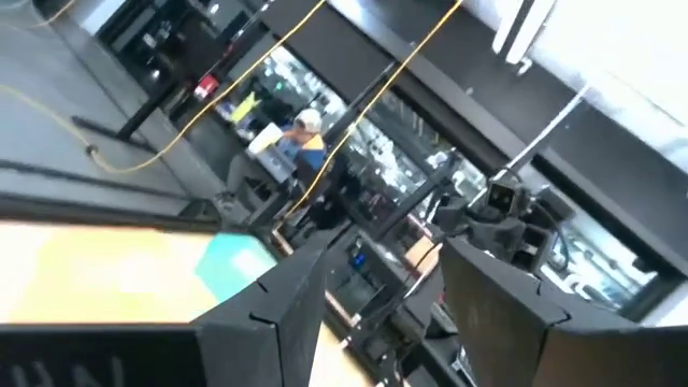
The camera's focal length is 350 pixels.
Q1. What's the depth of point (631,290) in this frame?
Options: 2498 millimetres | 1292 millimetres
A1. 2498 millimetres

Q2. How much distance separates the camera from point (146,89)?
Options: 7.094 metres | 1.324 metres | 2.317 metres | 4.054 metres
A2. 4.054 metres

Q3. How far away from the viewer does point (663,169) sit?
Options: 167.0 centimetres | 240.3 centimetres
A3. 240.3 centimetres

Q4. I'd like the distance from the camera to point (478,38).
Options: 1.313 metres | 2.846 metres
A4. 2.846 metres

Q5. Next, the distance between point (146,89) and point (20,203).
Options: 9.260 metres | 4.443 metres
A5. 4.443 metres

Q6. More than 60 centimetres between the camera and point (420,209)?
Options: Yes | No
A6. Yes

